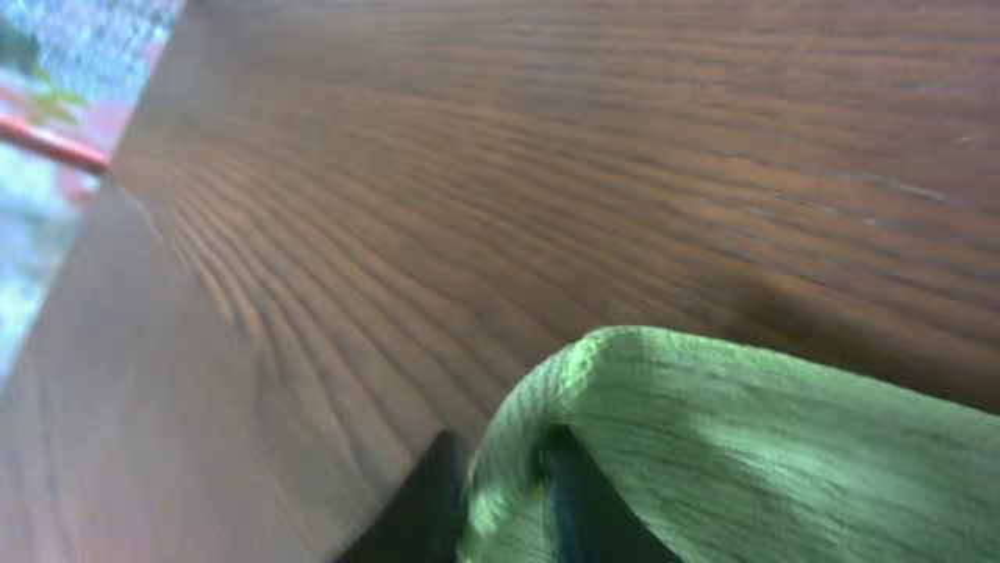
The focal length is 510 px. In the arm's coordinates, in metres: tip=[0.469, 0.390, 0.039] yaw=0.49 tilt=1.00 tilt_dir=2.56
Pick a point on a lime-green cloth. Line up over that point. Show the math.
Lime-green cloth: at (778, 460)
Spot straight below the gripper: (597, 473)
Gap right in the picture ≈ 0.043 m
Gap up in the picture ≈ 0.001 m
Picture right, in the arm's axes = (cos(yaw), sin(yaw)) = (cos(0.49), sin(0.49)) = (0.882, 0.471)
Picture up, in the arm's axes = (-sin(yaw), cos(yaw)) = (-0.471, 0.882)
Move = gap right × picture right + gap up × picture up = 0.043 × (0.882, 0.471) + 0.001 × (-0.471, 0.882) = (0.037, 0.021) m
Target = tip + move = (0.469, 0.390) + (0.037, 0.021) = (0.506, 0.411) m
Length of the move = √(0.037² + 0.021²) = 0.043 m
Lined up already (within 0.02 m)? 0.043 ≥ 0.02, so no
